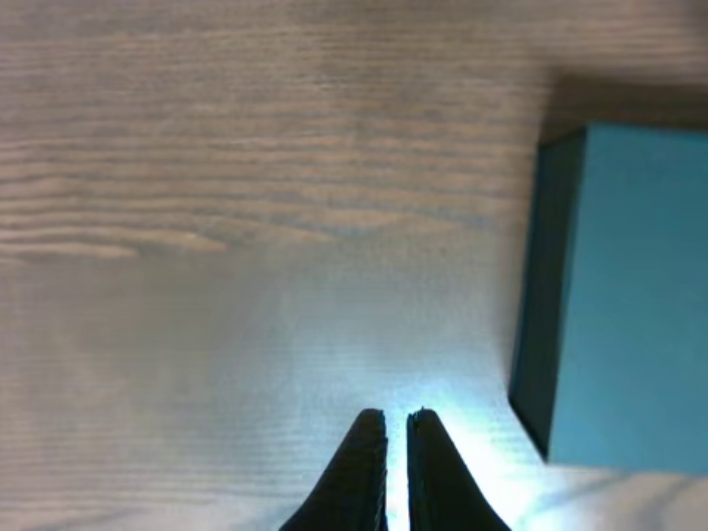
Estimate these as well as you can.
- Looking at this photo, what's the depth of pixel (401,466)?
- Depth: 33.6 centimetres.
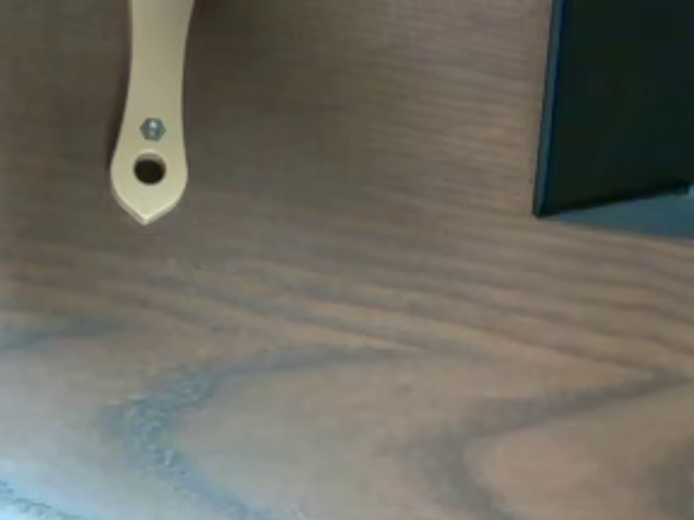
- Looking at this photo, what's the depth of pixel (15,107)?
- Depth: 25.1 centimetres.
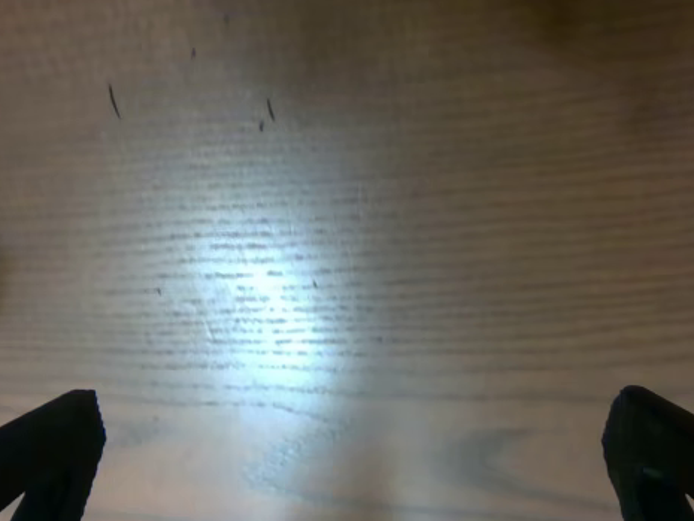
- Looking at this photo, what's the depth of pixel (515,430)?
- Depth: 20.9 centimetres.
